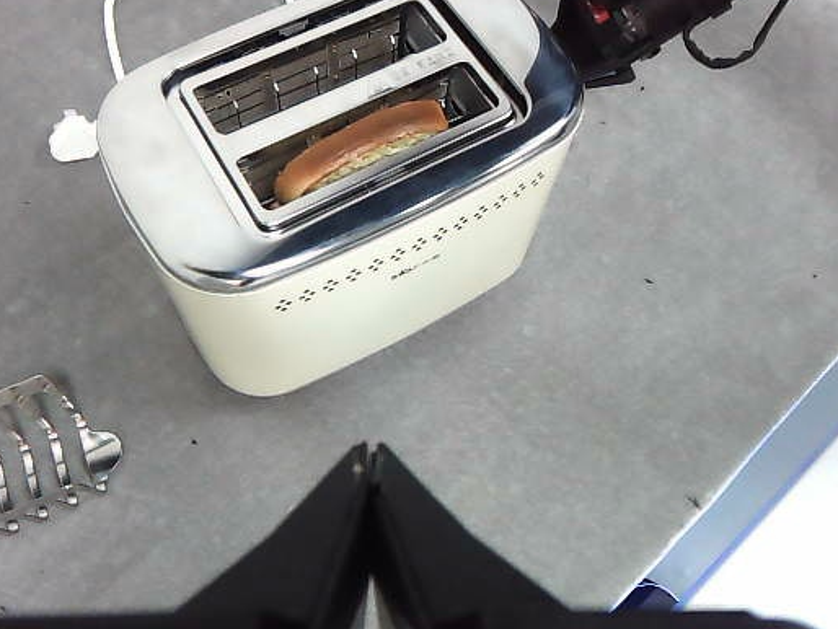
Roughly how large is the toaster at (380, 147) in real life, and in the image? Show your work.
Physical span ~ 24.8 cm
Endpoints: (154, 261), (565, 55)
Span in pixels = sqrt((565 - 154)**2 + (261 - 55)**2) = 460 px
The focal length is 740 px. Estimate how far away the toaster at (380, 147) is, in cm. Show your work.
Distance = focal length * physical span / span in pixels = 740 * 24.8 / 460 = 39.9 cm
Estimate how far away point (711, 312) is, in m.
0.547
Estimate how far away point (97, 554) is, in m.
0.466
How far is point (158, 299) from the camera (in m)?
0.543
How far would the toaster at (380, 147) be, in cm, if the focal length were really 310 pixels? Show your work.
Distance = focal length * physical span / span in pixels = 310 * 24.8 / 460 = 16.7 cm
